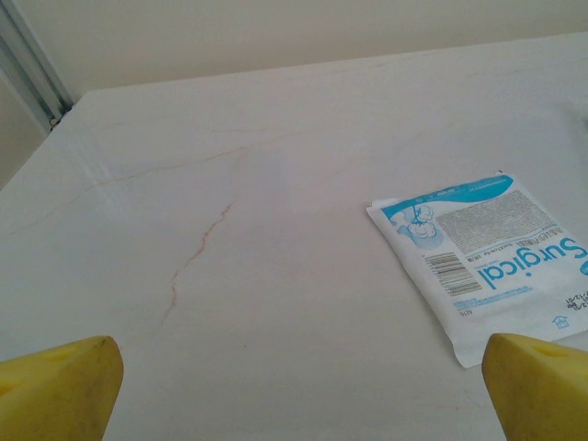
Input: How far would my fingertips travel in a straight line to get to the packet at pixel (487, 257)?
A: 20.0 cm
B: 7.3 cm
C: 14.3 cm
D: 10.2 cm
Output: C
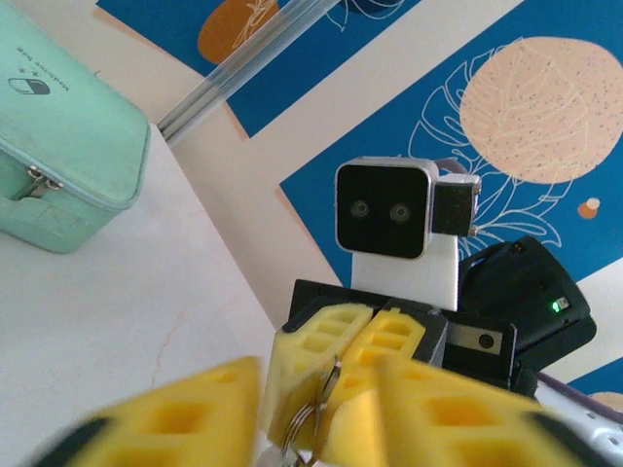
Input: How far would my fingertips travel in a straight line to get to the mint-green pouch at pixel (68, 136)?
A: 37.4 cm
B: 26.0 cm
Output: A
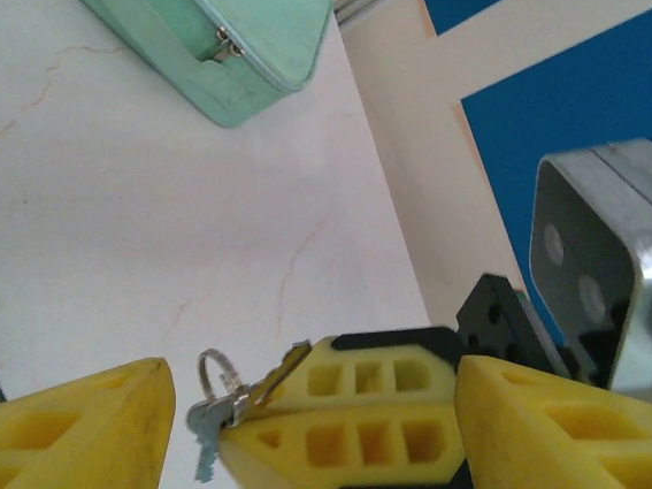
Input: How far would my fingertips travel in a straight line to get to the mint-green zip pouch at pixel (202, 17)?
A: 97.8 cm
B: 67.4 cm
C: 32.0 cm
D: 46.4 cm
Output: C
